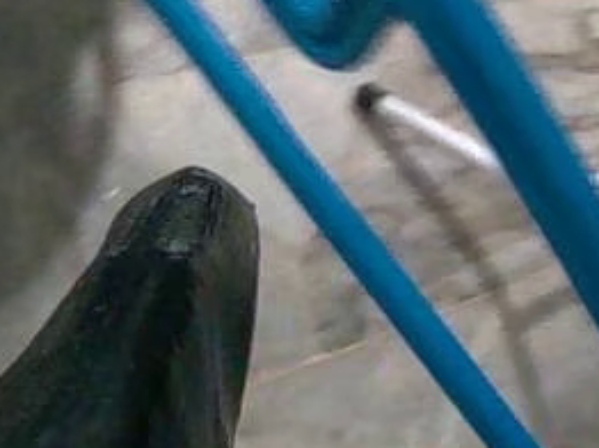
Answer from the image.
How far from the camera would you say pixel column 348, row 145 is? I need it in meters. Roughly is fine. 0.96 meters.
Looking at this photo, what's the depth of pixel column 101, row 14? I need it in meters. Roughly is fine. 0.93 meters.
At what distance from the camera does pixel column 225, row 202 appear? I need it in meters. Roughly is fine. 0.09 meters.
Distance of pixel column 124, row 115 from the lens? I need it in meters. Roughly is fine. 0.90 meters.
